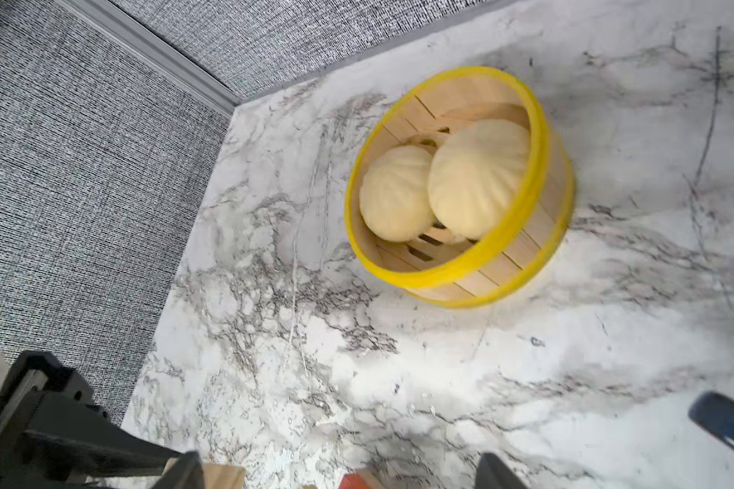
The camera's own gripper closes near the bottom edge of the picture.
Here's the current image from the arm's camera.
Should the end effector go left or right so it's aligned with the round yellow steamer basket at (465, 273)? right
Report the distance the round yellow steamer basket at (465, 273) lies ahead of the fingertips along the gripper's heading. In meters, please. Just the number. 0.148
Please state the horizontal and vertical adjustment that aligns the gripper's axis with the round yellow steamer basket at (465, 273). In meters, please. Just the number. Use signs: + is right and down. 0.082, 0.027
